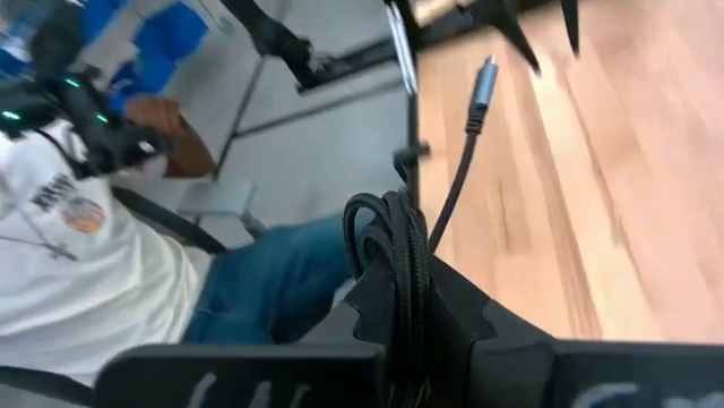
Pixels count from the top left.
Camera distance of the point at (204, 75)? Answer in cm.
Estimated at 375.0 cm.
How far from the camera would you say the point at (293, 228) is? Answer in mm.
Somewhere near 901 mm.
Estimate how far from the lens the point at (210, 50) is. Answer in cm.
Around 404.6 cm.
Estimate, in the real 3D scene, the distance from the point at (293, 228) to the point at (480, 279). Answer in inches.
Just about 22.1 in.
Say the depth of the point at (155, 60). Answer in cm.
Roughly 336.9 cm from the viewpoint.
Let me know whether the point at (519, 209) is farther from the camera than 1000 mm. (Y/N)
N
